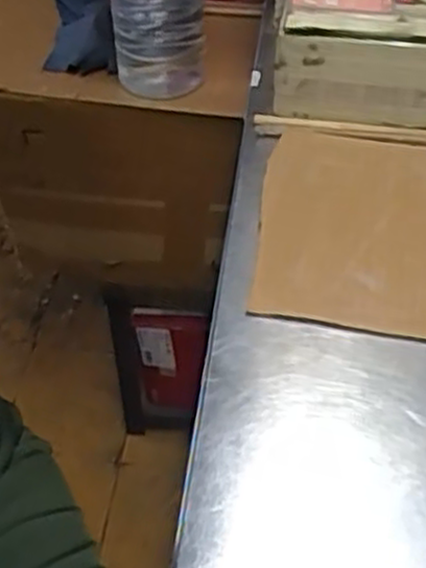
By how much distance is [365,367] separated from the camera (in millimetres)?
493

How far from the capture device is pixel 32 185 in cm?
89.8

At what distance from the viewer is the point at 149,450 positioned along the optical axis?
1335 millimetres

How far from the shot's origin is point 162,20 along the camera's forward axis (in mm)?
750

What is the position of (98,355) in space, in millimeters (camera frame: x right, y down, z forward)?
(-208, 128, 1454)

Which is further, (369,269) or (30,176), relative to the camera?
(30,176)

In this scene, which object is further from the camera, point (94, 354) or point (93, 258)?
point (94, 354)

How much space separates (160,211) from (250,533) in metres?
0.51

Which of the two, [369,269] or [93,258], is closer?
[369,269]

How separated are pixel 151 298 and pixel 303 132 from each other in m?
0.47

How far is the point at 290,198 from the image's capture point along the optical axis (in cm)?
57.9

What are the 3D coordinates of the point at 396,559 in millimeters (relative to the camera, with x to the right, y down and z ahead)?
(95, 141, 423)

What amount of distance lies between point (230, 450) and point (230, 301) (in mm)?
106

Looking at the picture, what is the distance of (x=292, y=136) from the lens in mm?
622

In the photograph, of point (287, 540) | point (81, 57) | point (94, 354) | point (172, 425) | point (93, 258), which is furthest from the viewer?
point (94, 354)

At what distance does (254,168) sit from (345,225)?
0.09 metres

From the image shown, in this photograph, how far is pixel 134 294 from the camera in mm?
1041

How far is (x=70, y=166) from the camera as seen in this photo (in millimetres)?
862

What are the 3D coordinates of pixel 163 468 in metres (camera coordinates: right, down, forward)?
(-0.081, 0.298, 1.320)

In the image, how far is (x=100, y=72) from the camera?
80.4 cm

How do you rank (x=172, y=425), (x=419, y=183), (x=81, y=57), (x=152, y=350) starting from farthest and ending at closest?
(x=172, y=425) > (x=152, y=350) > (x=81, y=57) > (x=419, y=183)

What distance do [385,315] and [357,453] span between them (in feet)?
0.32

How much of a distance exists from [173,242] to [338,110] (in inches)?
13.80
